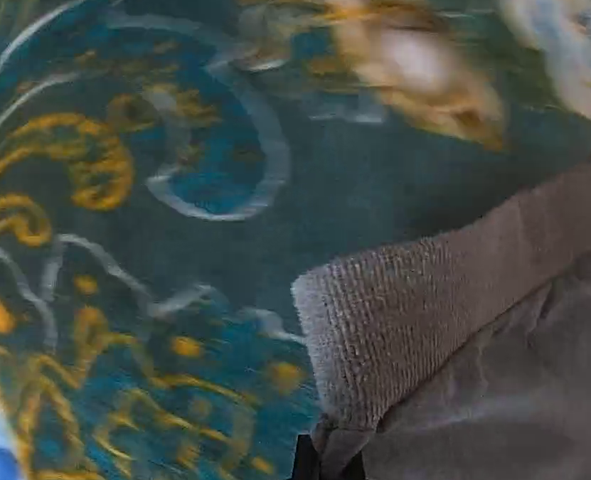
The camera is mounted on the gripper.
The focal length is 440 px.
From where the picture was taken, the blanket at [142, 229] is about 153 mm away.
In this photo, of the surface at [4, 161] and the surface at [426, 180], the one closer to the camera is the surface at [4, 161].
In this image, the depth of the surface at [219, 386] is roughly 158 mm.
